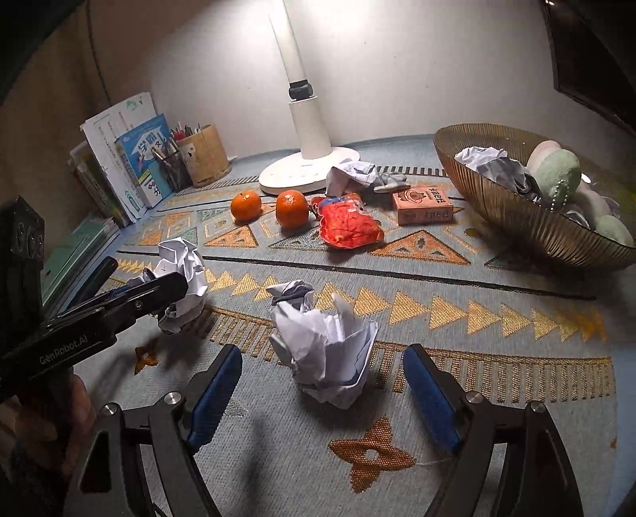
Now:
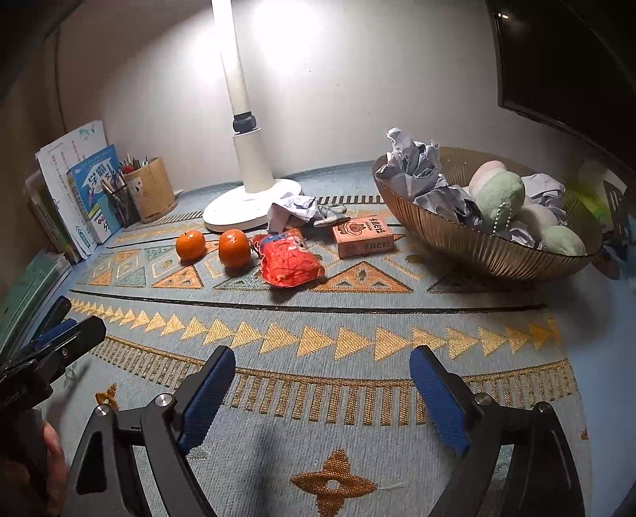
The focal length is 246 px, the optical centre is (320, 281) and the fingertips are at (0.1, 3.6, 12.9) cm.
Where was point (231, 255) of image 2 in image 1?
[288, 215]
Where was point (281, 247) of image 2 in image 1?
[340, 209]
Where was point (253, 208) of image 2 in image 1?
[311, 173]
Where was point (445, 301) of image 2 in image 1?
[501, 278]
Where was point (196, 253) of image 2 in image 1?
[252, 214]
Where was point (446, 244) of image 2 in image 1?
[506, 217]
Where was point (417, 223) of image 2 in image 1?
[479, 192]
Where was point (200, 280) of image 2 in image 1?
[255, 239]
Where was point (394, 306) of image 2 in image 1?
[452, 276]
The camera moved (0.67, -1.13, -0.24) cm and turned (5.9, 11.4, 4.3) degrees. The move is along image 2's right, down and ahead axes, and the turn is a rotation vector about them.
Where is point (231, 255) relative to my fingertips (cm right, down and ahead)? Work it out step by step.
In image 1: (288, 215)
Lens distortion: too large to triangulate
Depth by eye ~ 22.8 cm
Right of the camera ~ -8.7 cm
Down from the camera ~ -2.5 cm
From the fingertips = (right, down, depth) - fingertips = (-8.7, -2.5, 22.8) - (0.1, 3.6, 12.9) = (-8.8, -6.1, 9.9) cm
Between the fingers? no
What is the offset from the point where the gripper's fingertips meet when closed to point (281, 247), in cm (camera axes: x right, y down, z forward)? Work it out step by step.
In image 1: (340, 209)
Lens distortion: too large to triangulate
Depth by eye ~ 22.4 cm
Right of the camera ~ -3.7 cm
Down from the camera ~ -3.2 cm
From the fingertips = (right, down, depth) - fingertips = (-3.7, -3.2, 22.4) - (0.1, 3.6, 12.9) = (-3.8, -6.8, 9.5) cm
Between the fingers? no
